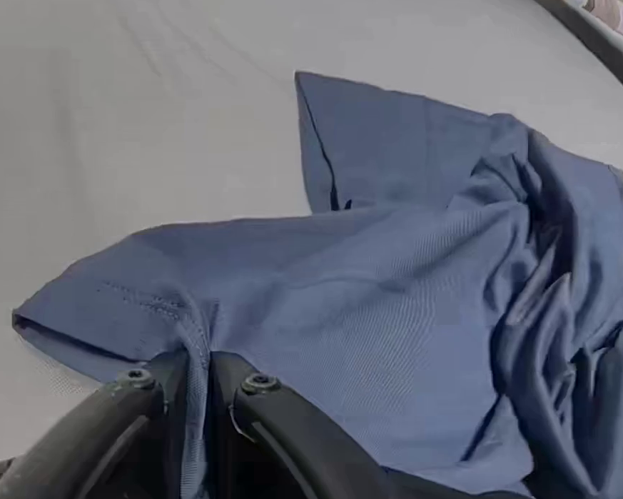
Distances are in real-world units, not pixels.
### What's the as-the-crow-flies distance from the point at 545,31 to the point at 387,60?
It comes to 71.8 cm.

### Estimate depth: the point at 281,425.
Maybe 7.9 cm.

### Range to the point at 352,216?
Its depth is about 20.9 cm.

